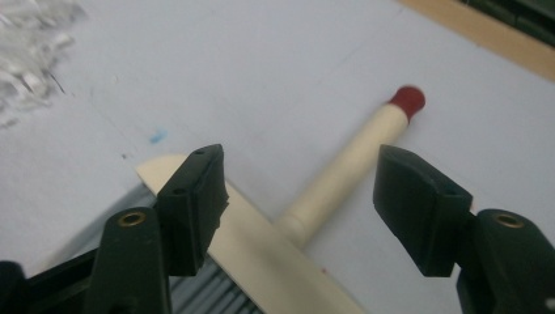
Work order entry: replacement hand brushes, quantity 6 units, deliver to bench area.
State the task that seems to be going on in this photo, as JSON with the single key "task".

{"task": "picking up a brush to sweep up scraps on a table"}

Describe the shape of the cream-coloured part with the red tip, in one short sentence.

It is a long, straight cylinder with a rounded end.

For the point at (344, 271) and the point at (181, 228), whose distance to the camera is larger? Answer in a sentence.

Out of the point at (344, 271) and the point at (181, 228), the one further from the camera is the point at (344, 271).

Has the brush handle seen at (340, 177) got more than 10 cm of space between it and the camera?

Yes

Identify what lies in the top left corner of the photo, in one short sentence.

It is a pile of crumpled, whitish scraps.

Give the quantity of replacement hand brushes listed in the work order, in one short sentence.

The work order lists 6 units.

In this picture, how far from the camera is the point at (51, 139)? Answer in a sentence.

The z-distance from the camera to the point at (51, 139) is 17.6 cm.

